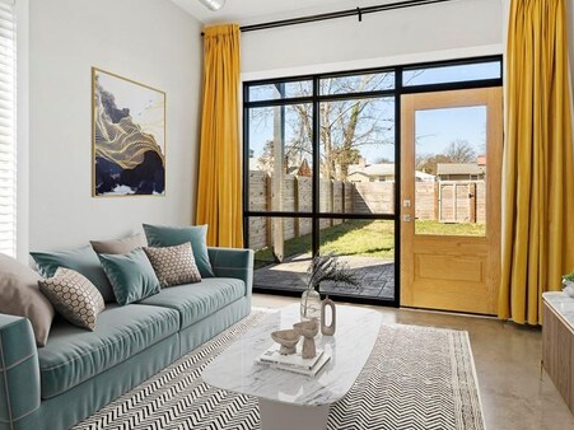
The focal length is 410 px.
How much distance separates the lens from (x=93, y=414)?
2.08 metres

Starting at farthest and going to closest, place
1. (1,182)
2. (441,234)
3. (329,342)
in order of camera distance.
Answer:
(441,234) > (1,182) > (329,342)

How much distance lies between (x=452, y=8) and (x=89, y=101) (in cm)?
321

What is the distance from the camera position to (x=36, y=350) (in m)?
1.78

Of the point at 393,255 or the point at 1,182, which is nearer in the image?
the point at 1,182

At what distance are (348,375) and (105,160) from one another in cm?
259

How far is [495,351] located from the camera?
2.96 m

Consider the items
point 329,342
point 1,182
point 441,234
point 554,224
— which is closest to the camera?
point 329,342

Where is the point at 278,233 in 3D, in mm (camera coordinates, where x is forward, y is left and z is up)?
(4651, 99, -204)

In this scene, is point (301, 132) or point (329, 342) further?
point (301, 132)

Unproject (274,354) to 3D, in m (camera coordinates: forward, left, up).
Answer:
(1.90, 0.06, -0.64)

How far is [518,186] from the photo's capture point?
3.35 m

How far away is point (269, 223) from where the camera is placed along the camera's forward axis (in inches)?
184

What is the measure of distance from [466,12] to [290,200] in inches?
97.0

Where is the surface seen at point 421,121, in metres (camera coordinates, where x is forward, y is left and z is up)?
(3.85, -1.29, 0.90)

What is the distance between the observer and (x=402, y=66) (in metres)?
3.92

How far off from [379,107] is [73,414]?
3533mm

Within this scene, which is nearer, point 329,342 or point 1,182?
point 329,342

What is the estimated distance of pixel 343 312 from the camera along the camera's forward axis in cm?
258

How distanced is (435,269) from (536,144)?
54.8 inches

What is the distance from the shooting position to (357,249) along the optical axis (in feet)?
14.2

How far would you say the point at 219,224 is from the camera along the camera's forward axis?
441cm

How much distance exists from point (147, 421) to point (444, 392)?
160 cm
